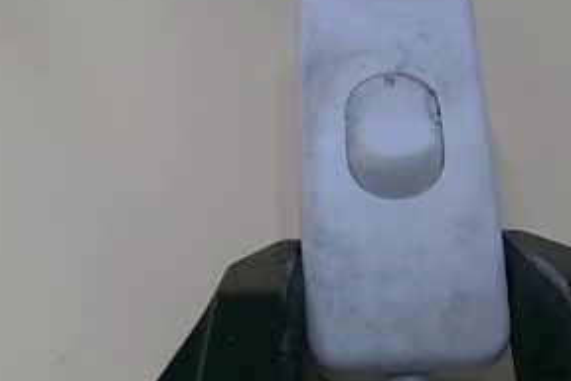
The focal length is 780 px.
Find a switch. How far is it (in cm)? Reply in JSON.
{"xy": [394, 194], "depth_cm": 9.1}
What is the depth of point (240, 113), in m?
0.121
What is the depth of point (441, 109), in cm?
9.4
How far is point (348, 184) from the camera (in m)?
0.092
